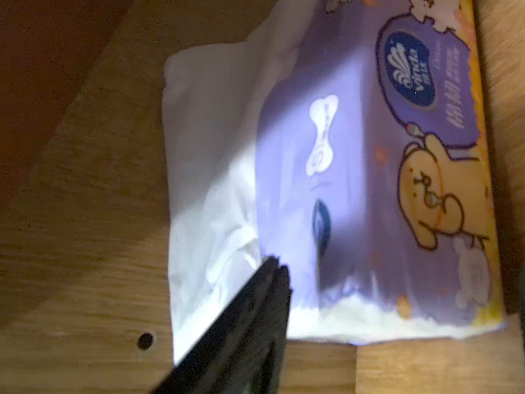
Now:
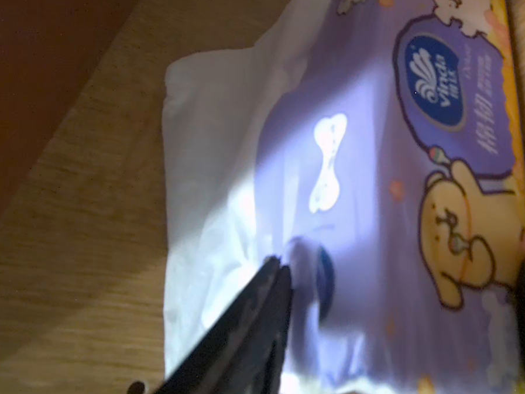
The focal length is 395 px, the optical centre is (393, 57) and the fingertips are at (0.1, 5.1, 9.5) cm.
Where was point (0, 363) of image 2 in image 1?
[25, 315]
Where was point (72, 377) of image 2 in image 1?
[89, 329]
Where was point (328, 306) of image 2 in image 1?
[325, 245]
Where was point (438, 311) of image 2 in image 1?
[415, 250]
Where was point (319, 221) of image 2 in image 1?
[316, 181]
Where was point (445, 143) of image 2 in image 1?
[420, 120]
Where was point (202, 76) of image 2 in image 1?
[198, 68]
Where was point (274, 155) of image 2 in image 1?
[273, 131]
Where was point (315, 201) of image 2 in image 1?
[311, 165]
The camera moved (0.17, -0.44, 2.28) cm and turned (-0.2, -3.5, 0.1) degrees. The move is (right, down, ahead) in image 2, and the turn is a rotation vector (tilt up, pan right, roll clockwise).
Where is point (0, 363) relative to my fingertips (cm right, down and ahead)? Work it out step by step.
In image 1: (25, 315)
Lens distortion: small
Corrected for the turn = (25, 315) rotated by (0.2, 3.5, -0.1) degrees = (69, 300)
Parallax in x = 69 - 0 = 69 px
Pixels from centre = 69 - 393 = -324 px
Depth = (focal length * move right - pixels from centre * move ahead) / parallax = (395 * 0.17 - (-324) * 2.28) / 69 = (67.15 - (-738.72)) / 69 = 805.87 / 69 = 11.7 cm
Right of the camera ≈ -11.7 cm
Down from the camera ≈ 8.5 cm
From the fingertips = (right, down, depth) - fingertips = (-11.7, 8.5, 11.7) - (0.1, 5.1, 9.5) = (-11.8, 3.4, 2.2) cm
Would the fingertips close on that exact spot? no
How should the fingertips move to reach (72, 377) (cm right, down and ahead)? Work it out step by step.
In image 1: (89, 329)
Lens distortion: small
Corrected for the turn = (89, 329) rotated by (0.2, 3.5, -0.1) degrees = (127, 316)
Parallax in y = 316 - 377 = -61 px
Pixels from centre = 316 - 57 = 259 px
Depth = (focal length * move down - pixels from centre * move ahead) / parallax = (395 * (-0.44) - 259 * 2.28) / (-61) = (-173.8 - 590.52) / (-61) = -764.32 / (-61) = 12.5 cm
Right of the camera ≈ -10.2 cm
Down from the camera ≈ 9.5 cm
From the fingertips = (right, down, depth) - fingertips = (-10.2, 9.5, 12.5) - (0.1, 5.1, 9.5) = (-10.3, 4.4, 3.0) cm
Would the fingertips close on that exact spot? no
